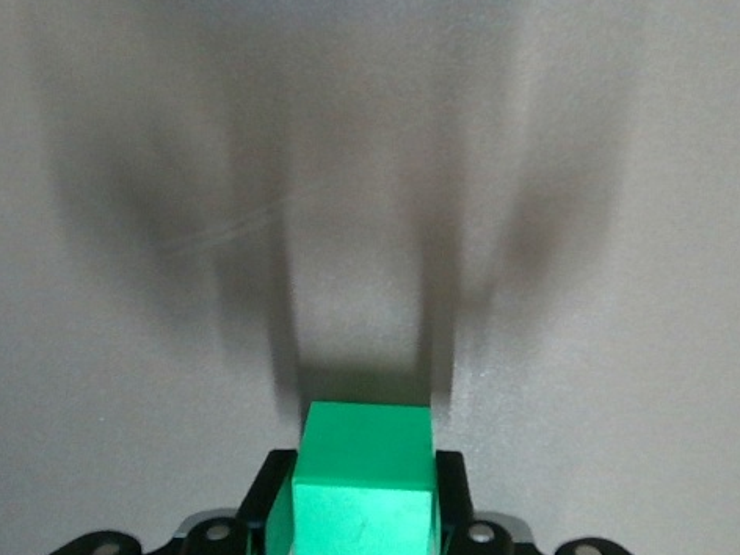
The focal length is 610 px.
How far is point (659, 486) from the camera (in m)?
0.18
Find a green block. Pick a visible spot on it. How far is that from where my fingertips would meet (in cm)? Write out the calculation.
Where the fingertips would meet: pixel (364, 512), depth ≈ 16.4 cm
Green block: pixel (364, 475), depth ≈ 14.4 cm
Ahead = object depth − fingertip depth = 14.4 − 16.4 = -2.0 cm
Right of the fingertips ≈ 0.1 cm
Down from the fingertips ≈ -1.6 cm
Straight-line distance = √(ahead² + right² + down²) = √((-2.0)² + 0.1² + (-1.6)²) = 2.6 cm
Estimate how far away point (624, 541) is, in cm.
19.1
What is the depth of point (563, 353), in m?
0.17
